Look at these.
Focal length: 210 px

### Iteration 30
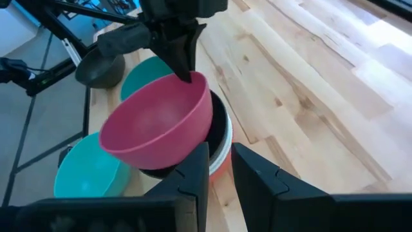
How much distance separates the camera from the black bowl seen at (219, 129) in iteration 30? 275 mm.

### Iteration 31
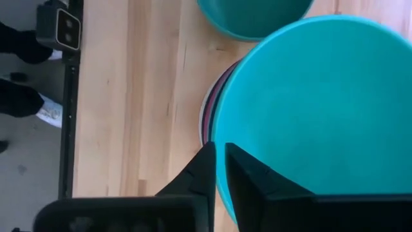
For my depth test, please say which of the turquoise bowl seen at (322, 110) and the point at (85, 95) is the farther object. The point at (85, 95).
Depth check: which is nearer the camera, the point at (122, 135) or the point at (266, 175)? The point at (266, 175).
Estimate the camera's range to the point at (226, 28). 304 mm.
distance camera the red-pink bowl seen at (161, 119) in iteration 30 309 mm.
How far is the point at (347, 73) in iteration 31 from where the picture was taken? 153 mm.
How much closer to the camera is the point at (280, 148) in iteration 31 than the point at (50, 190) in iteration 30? 1434 mm.
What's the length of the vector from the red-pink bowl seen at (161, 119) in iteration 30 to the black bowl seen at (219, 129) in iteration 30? 90 mm.
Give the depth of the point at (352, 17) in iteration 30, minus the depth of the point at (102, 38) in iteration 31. 128 mm.
